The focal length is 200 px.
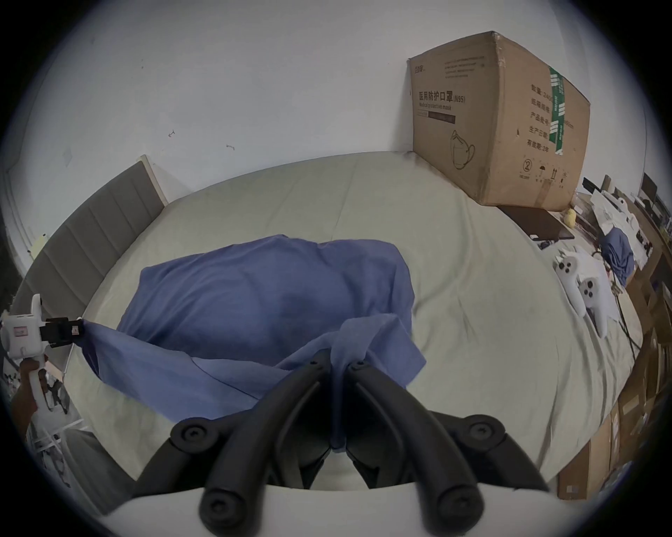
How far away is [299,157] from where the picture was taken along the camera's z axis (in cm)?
89.7

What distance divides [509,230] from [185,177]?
1480 mm

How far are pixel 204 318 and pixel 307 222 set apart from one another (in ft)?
0.97

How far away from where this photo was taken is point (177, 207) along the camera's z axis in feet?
2.62

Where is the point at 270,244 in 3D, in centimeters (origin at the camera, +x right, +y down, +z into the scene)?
(-12.5, -4.6, 36.8)

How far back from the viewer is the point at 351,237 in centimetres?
38.5

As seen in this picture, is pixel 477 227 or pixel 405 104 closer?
pixel 477 227

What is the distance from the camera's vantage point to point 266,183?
71.6 cm

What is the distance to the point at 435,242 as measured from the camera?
35.0 centimetres

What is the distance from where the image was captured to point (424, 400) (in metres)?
0.18

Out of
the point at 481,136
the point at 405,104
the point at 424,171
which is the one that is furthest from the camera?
the point at 405,104

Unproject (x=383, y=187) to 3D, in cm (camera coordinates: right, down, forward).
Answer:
(14.0, -23.8, 54.1)

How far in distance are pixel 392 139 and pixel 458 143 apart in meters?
0.46

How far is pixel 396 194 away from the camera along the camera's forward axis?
1.645 feet

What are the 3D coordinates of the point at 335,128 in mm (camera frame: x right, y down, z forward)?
(-2, -674, 801)

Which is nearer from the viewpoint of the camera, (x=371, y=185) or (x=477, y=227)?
(x=477, y=227)

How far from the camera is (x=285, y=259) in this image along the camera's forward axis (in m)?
0.34

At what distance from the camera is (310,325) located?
0.26 m

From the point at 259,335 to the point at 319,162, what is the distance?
2.663 feet

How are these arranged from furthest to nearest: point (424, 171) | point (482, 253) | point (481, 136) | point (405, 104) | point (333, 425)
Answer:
point (405, 104) > point (424, 171) > point (481, 136) > point (482, 253) > point (333, 425)

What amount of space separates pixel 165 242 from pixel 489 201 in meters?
1.05

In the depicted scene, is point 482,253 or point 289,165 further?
point 289,165

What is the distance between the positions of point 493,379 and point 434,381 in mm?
82
